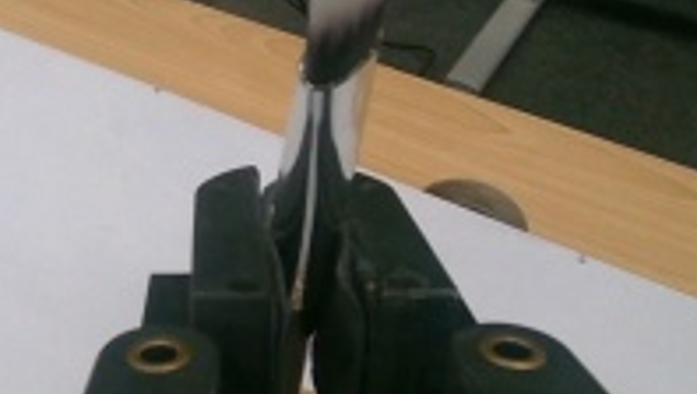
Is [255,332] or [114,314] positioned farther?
[114,314]

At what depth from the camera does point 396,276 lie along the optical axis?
0.08 m

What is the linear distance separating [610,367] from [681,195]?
126mm

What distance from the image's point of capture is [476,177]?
14.44 inches

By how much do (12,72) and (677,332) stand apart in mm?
308

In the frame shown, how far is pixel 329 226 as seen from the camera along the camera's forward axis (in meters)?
0.09

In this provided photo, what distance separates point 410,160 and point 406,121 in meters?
0.03

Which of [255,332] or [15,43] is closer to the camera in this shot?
[255,332]

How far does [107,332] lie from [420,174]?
0.17 m

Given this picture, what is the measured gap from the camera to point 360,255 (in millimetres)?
82

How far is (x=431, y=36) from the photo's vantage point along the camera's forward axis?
161.5cm

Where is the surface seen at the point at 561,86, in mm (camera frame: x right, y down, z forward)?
(397, -213, 1542)

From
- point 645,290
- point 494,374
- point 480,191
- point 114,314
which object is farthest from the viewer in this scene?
point 480,191

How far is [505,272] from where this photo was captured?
30.7 centimetres

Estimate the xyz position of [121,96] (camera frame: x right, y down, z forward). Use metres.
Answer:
(-0.108, -0.048, 0.352)

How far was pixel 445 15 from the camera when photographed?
5.493 feet

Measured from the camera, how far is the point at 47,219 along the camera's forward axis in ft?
0.97

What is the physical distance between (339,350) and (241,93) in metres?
0.32

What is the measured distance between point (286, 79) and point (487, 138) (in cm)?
10.6

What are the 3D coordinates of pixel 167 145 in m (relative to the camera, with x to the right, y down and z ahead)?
(-0.081, -0.023, 0.333)

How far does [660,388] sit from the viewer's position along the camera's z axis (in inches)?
11.03

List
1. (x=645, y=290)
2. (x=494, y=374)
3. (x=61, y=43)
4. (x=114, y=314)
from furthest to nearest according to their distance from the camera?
(x=61, y=43) > (x=645, y=290) > (x=114, y=314) > (x=494, y=374)

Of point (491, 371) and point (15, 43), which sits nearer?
point (491, 371)
